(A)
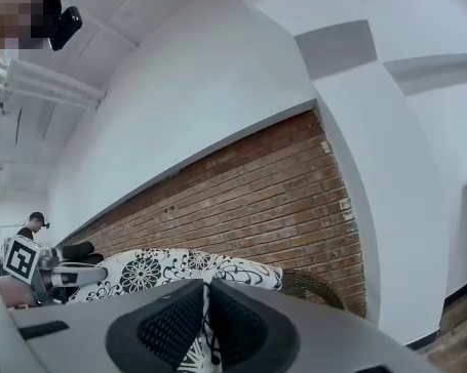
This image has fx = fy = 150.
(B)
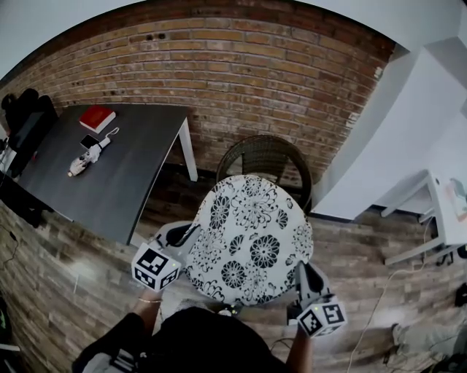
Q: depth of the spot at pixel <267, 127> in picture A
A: 90.3 cm.
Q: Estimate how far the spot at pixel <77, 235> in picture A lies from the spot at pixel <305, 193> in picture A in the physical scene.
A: 339.0 cm.
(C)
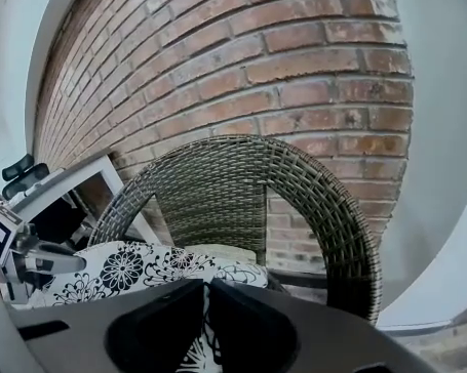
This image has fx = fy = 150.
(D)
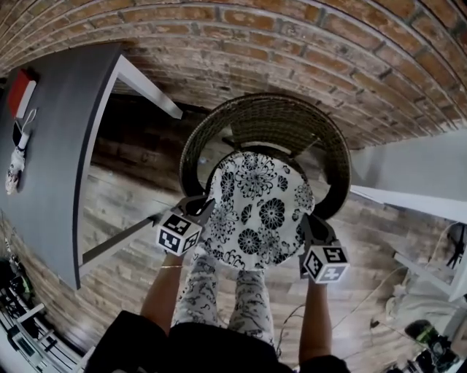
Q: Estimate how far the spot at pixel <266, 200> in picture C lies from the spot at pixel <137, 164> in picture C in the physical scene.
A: 54.7 cm.
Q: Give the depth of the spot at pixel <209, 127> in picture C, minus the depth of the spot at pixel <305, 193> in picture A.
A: -40.4 cm.
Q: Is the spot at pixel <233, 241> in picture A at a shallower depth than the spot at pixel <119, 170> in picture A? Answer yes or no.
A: Yes.
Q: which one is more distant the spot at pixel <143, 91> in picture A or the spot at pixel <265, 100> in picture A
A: The spot at pixel <143, 91> in picture A.
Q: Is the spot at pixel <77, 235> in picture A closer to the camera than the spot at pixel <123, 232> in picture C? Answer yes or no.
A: No.
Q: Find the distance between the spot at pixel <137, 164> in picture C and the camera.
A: 57.3 cm.
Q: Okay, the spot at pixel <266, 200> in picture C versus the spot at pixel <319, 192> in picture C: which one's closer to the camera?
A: The spot at pixel <319, 192> in picture C.
